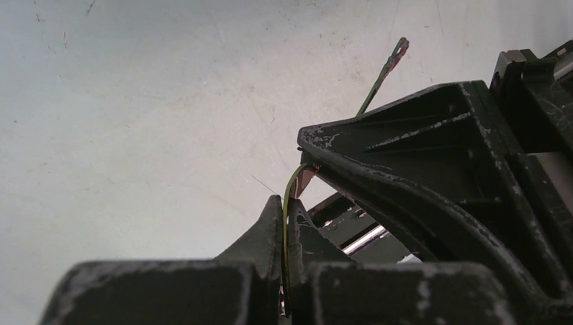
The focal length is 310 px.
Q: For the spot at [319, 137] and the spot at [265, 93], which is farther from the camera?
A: The spot at [265, 93]
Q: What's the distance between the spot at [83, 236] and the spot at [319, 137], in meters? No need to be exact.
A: 0.25 m
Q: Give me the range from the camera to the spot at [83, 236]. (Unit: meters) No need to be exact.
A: 0.28 m
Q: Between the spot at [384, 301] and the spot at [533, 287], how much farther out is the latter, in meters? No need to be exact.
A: 0.05 m
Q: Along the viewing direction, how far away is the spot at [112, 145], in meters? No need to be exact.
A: 0.27 m
